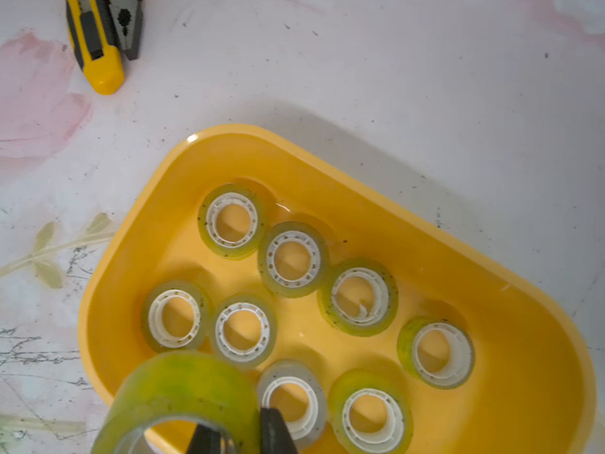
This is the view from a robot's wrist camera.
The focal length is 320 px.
The image puts the spot at (287, 146) at a depth of 0.19 metres.
The image puts the spot at (239, 103) at a depth of 0.26 metres.
The image puts the spot at (460, 434) at a depth of 0.23 metres.
